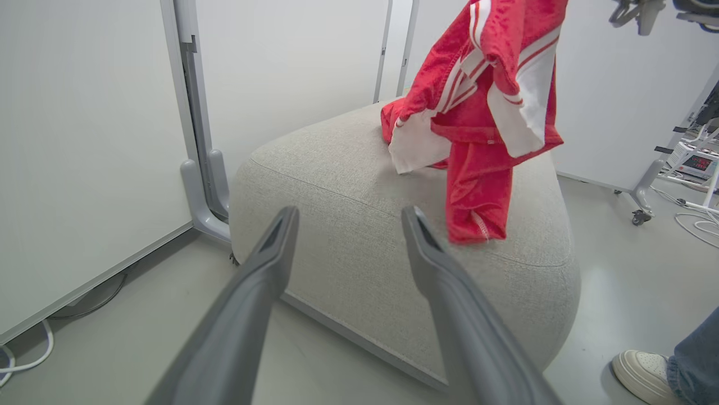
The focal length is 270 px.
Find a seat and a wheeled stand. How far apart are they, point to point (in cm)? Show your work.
Seat: pixel (349, 185), depth ≈ 39.8 cm
Wheeled stand: pixel (640, 203), depth ≈ 113.2 cm
Offset in the image plane ≈ 123.9 cm
Depth offset = 113.2 − 39.8 = 73.4 cm
Total distance = √(offset in the image plane² + depth offset²) = √(123.9² + 73.4²) = 144.0 cm
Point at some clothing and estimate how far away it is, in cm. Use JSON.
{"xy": [483, 112], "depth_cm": 28.7}
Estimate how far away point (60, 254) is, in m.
0.448
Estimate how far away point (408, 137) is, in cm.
37.5
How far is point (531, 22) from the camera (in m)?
0.239
